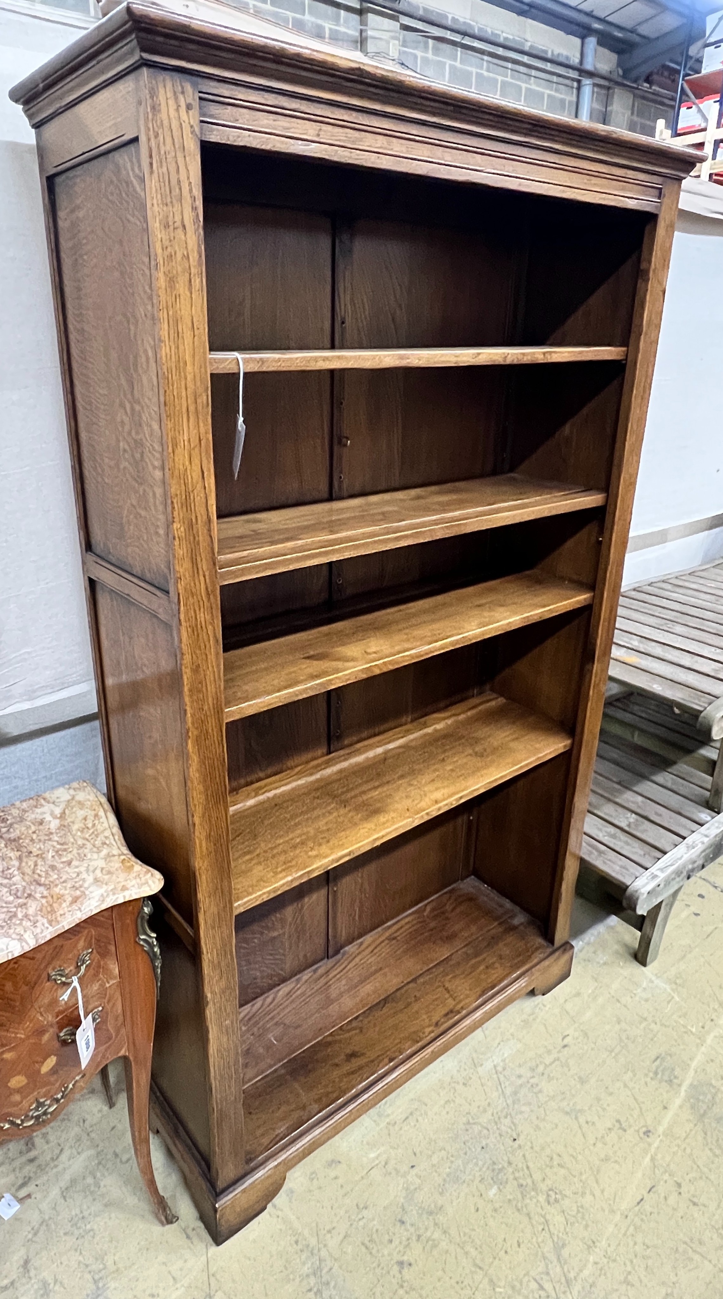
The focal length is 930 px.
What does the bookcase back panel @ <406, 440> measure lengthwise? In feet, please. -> About 4.9 feet, I think.
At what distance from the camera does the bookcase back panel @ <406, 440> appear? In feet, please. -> That's 5.4 feet.
